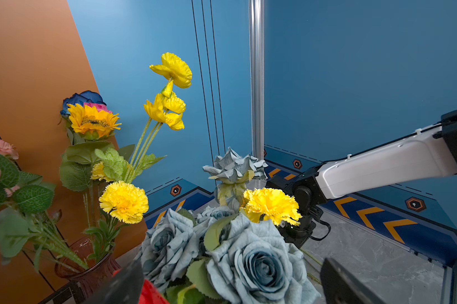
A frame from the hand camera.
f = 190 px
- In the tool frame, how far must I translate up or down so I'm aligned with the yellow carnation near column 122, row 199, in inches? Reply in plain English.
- It's 3.5 inches down in the gripper's frame.
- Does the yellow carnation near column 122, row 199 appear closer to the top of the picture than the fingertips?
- Yes.
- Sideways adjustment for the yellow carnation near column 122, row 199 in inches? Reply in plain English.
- Looks like 6.7 inches left.
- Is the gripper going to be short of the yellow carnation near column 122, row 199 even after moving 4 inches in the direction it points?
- Yes.
